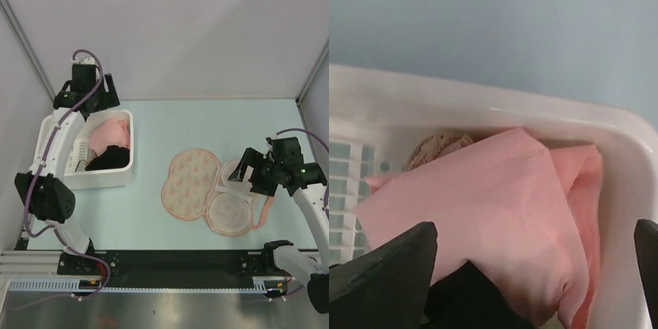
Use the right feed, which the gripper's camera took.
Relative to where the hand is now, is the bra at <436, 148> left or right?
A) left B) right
A) left
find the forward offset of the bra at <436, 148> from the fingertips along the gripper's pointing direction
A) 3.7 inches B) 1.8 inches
A) 3.7 inches
